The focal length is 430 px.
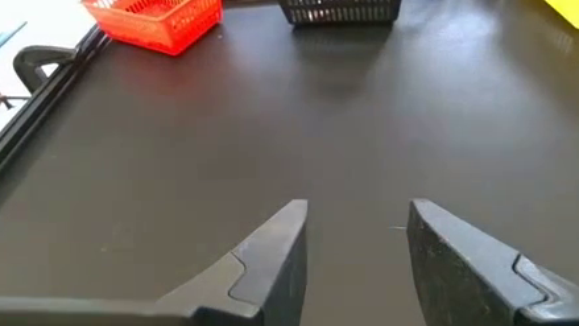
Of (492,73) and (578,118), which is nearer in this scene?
(578,118)

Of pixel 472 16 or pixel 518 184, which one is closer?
pixel 518 184

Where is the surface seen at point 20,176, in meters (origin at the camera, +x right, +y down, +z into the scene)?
(-0.249, 0.012, 0.403)

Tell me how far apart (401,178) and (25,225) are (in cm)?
30.7

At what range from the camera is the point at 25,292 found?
312mm

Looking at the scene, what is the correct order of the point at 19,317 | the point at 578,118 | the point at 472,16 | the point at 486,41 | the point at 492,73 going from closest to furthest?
1. the point at 19,317
2. the point at 578,118
3. the point at 492,73
4. the point at 486,41
5. the point at 472,16

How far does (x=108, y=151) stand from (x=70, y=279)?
0.439 feet

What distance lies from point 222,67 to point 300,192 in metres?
0.207

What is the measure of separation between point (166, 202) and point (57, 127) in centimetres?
18.5

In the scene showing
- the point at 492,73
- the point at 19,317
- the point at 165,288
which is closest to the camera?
the point at 19,317

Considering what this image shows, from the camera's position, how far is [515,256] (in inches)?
2.78

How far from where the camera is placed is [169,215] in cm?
33.8

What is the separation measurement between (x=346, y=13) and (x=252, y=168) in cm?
22.8

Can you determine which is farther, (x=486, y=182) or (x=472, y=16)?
(x=472, y=16)

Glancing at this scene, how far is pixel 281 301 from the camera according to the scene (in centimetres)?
7.5

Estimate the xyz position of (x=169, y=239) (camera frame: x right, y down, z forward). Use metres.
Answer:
(-0.089, 0.057, 0.323)

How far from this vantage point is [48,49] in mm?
503

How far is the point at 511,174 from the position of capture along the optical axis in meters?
0.307

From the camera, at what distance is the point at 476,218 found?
0.288 metres

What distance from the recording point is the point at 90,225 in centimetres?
34.7

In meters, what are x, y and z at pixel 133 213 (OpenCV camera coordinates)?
(-0.124, 0.040, 0.347)

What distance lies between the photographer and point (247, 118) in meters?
0.405

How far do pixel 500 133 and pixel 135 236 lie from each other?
297 mm
